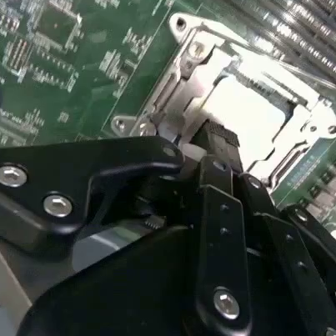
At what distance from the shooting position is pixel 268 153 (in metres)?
0.17

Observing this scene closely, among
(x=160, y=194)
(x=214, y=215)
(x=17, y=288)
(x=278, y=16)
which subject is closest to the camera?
(x=17, y=288)

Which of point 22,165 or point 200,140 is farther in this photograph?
point 200,140

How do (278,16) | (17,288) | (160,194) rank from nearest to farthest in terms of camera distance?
1. (17,288)
2. (160,194)
3. (278,16)

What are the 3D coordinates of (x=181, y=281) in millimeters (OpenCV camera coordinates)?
(3, 25, 74)

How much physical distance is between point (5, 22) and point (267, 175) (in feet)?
0.48

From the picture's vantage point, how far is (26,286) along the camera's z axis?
6.7 cm

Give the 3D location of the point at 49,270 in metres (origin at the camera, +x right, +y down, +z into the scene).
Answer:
(-0.025, 0.022, 0.072)

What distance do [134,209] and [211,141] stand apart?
5.1 cm

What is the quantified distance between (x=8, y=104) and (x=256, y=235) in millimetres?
135

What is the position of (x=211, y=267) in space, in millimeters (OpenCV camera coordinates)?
(10, 22, 72)

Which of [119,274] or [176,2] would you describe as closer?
[119,274]

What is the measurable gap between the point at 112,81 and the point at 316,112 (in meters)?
0.10

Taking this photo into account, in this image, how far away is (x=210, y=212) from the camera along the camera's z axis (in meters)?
0.09

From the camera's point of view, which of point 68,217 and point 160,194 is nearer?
point 68,217

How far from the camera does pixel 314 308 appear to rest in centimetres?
7.2

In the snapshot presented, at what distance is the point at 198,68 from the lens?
146mm

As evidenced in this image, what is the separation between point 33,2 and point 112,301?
0.13 meters

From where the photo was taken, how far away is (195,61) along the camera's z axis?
14.6cm

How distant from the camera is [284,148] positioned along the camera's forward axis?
166mm

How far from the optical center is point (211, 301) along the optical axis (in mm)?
64

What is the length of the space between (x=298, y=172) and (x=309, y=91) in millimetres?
48

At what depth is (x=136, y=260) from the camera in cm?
7.5
